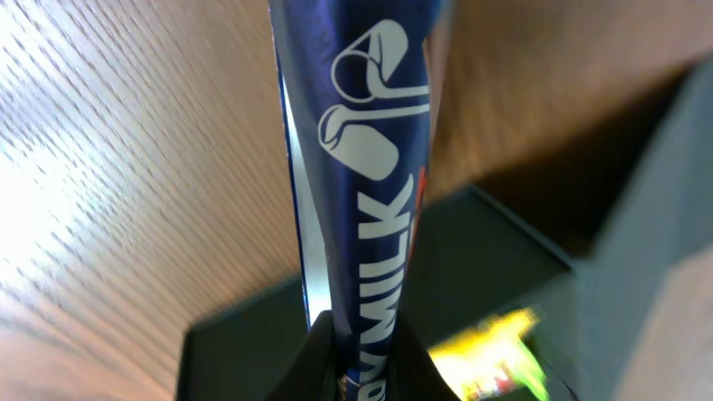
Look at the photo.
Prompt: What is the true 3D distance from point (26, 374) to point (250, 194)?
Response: About 0.150 metres

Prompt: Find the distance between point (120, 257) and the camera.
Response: About 0.169 metres

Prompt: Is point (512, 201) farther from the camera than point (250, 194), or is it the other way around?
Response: Point (512, 201)

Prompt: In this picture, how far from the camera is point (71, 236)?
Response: About 0.158 metres

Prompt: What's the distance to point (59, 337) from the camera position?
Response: About 0.181 metres

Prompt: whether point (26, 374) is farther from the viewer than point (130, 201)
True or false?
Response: True

